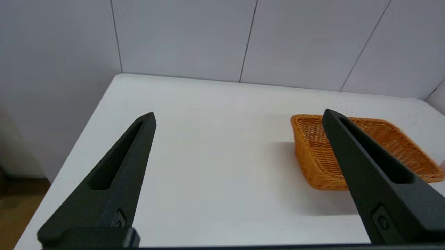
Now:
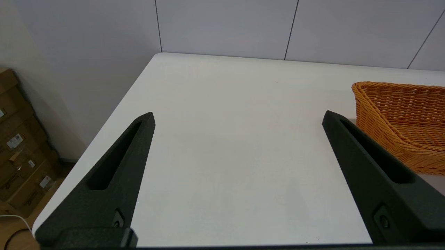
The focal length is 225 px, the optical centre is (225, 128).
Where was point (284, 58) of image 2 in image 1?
[239, 80]
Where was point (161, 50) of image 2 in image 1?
[121, 70]
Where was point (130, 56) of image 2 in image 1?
[89, 76]
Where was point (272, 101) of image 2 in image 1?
[227, 127]
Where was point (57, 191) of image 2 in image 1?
[23, 233]
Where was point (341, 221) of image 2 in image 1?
[277, 236]
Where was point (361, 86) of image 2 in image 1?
[297, 120]
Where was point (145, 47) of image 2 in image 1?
[104, 68]
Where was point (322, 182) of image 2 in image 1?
[264, 203]
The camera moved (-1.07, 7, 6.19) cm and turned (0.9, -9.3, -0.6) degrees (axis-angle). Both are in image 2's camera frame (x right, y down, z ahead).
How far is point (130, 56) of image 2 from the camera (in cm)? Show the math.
Same point in image 1: (89, 76)
Lens distortion: small
Corrected for the turn = (89, 76) rotated by (-0.9, 9.3, 0.6) degrees = (136, 82)
Parallax in y = 82 − 56 = 26 px
Pixels from centre = 82 − 128 = -46 px
Depth = (focal length × move down − pixels from centre × move ahead) / parallax = (225 × 7 − (-46) × 6.19) / 26 = (1575 − (-284.74)) / 26 = 1859.74 / 26 = 71.5 cm
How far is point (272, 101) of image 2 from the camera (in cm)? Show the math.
Same point in image 1: (227, 127)
Lens distortion: small
Corrected for the turn = (227, 127) rotated by (-0.9, 9.3, 0.6) degrees = (264, 131)
Parallax in y = 131 − 101 = 30 px
Pixels from centre = 131 − 128 = 3 px
Depth = (focal length × move down − pixels from centre × move ahead) / parallax = (225 × 7 − 3 × 6.19) / 30 = (1575 − 18.57) / 30 = 1556.43 / 30 = 51.9 cm
